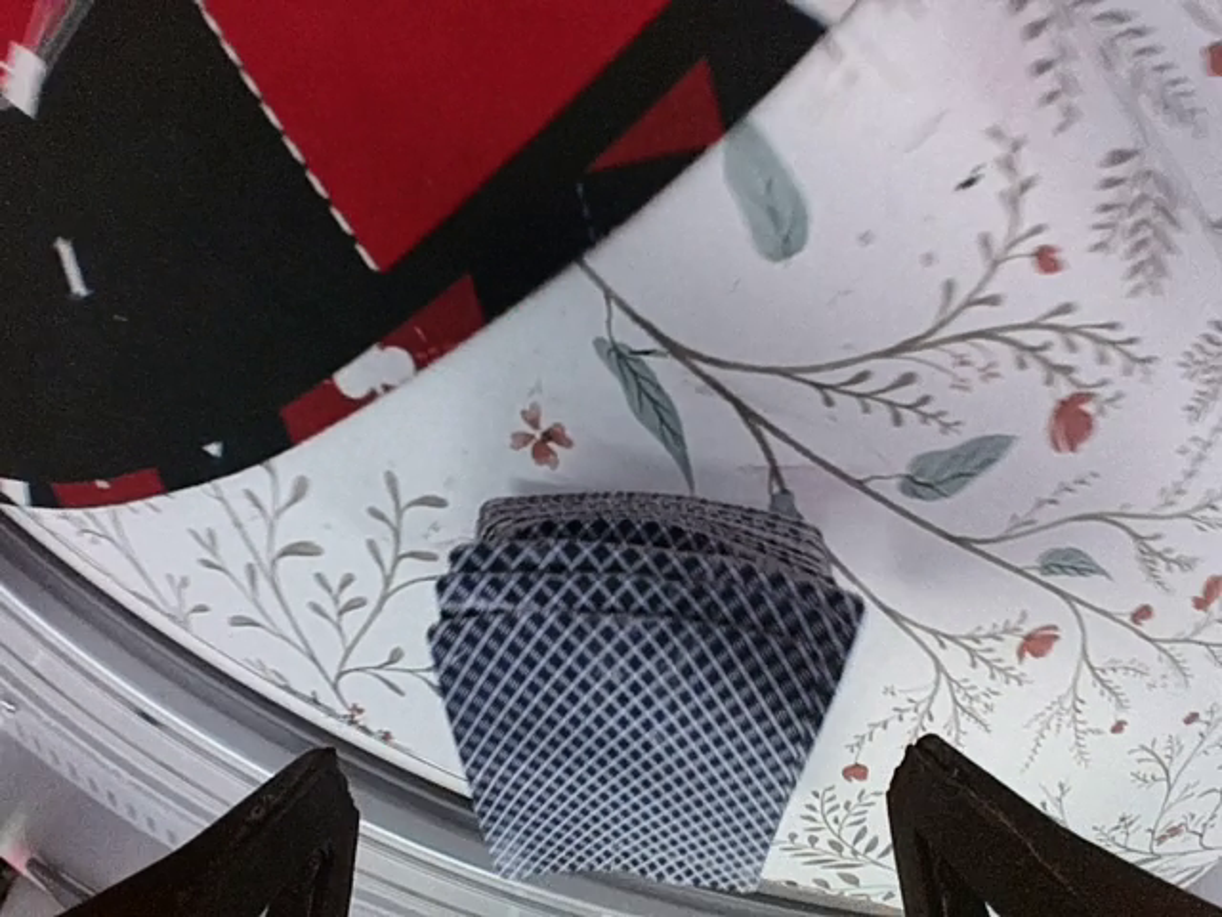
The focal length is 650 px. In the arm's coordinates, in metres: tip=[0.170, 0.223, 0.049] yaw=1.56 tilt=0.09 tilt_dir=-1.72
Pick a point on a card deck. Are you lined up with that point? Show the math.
Card deck: pixel (640, 688)
Going straight down, the gripper lands at: (627, 741)
Offset right in the picture ≈ 0.002 m
Offset up in the picture ≈ 0.012 m
Picture right, in the arm's axes = (cos(yaw), sin(yaw)) = (cos(1.56), sin(1.56)) = (0.011, 1.000)
Picture up, in the arm's axes = (-sin(yaw), cos(yaw)) = (-1.000, 0.011)
Move = offset right × picture right + offset up × picture up = 0.002 × (0.011, 1.000) + 0.012 × (-1.000, 0.011) = (-0.012, 0.002) m
Goal = tip + move = (0.170, 0.223) + (-0.012, 0.002) = (0.158, 0.225) m
Length of the move = √((-0.012)² + 0.002²) = 0.012 m
Lined up (within 0.02 m)? 0.012 < 0.02, so yes
